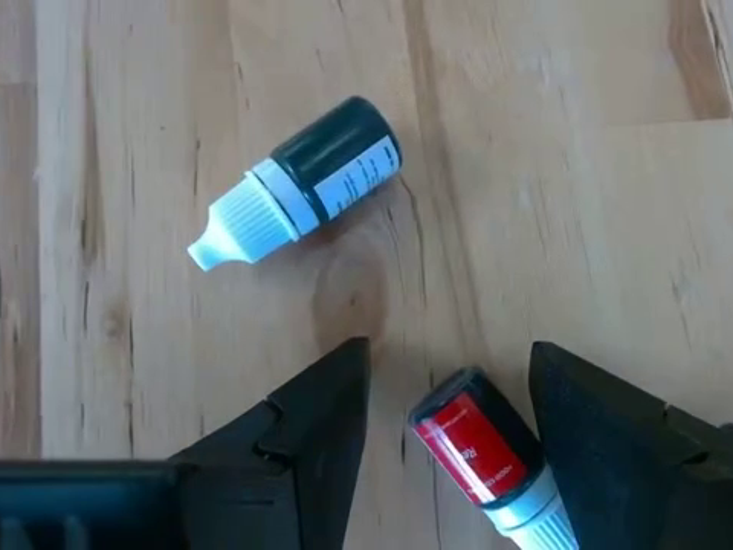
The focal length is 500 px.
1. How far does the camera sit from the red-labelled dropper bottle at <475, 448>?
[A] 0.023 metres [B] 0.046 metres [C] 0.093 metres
[C]
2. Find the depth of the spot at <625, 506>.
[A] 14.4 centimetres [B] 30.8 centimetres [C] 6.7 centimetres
[C]
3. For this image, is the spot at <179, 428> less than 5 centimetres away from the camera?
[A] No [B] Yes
[A]
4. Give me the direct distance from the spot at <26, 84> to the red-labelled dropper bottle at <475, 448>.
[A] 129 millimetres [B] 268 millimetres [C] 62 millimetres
[A]
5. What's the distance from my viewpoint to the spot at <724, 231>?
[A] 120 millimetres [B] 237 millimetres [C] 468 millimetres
[A]
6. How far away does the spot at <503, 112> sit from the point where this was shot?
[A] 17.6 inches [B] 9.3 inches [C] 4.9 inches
[C]
